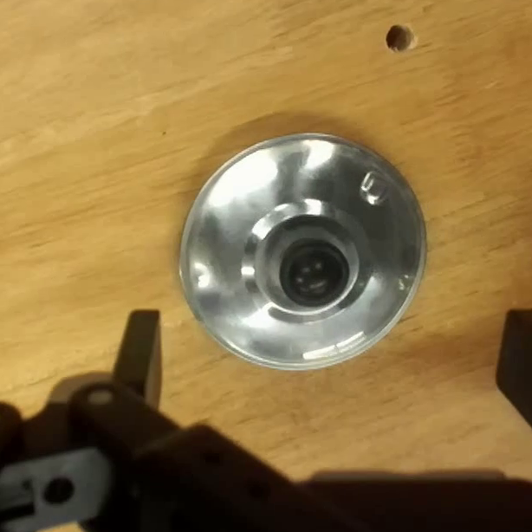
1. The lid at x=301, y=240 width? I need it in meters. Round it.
0.09 meters
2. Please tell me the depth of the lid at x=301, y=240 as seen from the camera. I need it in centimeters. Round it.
23 centimeters
